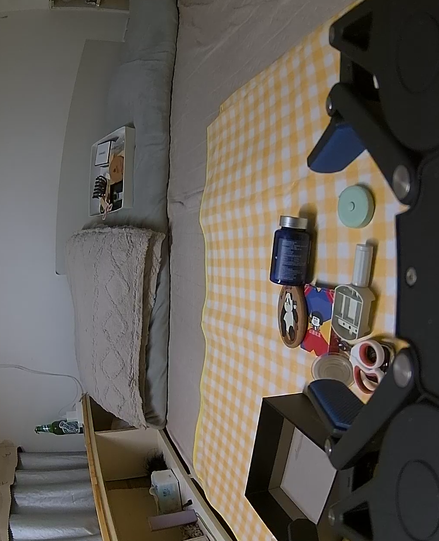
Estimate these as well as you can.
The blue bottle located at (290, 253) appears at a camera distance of 40.2cm.
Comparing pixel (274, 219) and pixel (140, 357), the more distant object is pixel (140, 357).
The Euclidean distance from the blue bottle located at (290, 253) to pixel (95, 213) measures 114.5cm.
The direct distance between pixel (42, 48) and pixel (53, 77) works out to 22.5cm.
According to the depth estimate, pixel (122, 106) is 115.6cm from the camera.
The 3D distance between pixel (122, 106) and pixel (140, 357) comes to 100.0cm.
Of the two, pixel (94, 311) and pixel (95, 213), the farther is pixel (95, 213).
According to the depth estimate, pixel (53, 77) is 124.4cm from the camera.
